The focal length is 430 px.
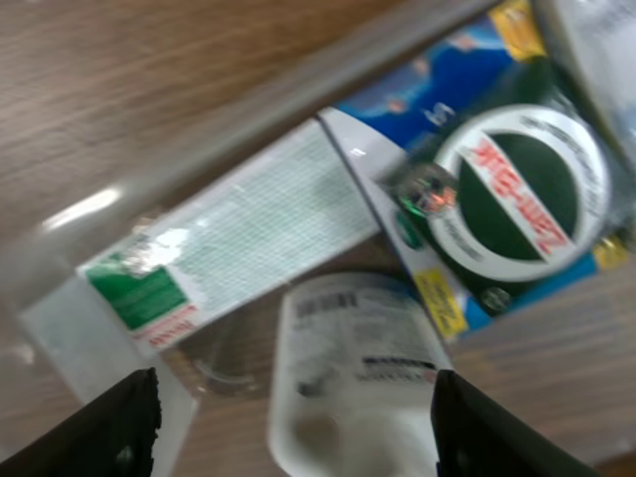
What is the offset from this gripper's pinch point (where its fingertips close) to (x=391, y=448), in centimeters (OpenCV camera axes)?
(2.5, 2.3, 2.3)

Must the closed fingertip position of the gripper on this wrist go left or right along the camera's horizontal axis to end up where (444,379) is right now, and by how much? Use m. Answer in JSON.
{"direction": "right", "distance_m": 0.031}

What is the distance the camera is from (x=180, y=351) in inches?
8.77

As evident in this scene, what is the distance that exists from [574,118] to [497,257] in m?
0.048

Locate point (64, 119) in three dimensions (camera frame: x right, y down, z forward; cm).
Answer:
(-11.6, -5.4, 19.0)

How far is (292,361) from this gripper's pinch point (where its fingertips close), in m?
0.057

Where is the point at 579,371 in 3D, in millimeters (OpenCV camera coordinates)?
(138, 70, 232)

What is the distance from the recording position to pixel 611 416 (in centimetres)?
24.0

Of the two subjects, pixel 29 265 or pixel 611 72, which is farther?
pixel 29 265

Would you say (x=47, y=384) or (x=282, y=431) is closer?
(x=282, y=431)

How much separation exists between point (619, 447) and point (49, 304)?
0.975 ft

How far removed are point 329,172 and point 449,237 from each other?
0.051m

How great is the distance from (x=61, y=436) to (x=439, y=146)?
12.3 centimetres

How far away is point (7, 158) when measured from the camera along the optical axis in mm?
194

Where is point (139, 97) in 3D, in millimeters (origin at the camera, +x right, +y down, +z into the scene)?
(-80, -63, 188)

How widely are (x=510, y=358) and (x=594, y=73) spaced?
0.468ft

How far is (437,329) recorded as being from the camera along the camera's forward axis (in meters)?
0.187

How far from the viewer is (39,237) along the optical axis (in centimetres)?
20.4

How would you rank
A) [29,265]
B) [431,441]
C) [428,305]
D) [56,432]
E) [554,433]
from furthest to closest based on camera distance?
[554,433]
[29,265]
[428,305]
[431,441]
[56,432]

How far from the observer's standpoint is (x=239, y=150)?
194 mm

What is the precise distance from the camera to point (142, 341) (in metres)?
0.180

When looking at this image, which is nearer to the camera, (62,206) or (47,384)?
(62,206)

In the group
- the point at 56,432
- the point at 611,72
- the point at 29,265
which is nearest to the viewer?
the point at 56,432

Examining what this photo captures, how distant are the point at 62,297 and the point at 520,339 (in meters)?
0.215

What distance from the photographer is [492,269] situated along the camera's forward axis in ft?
0.470

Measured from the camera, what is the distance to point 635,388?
0.772 ft

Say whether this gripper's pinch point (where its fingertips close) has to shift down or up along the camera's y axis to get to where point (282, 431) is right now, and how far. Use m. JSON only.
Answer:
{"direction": "down", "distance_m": 0.025}
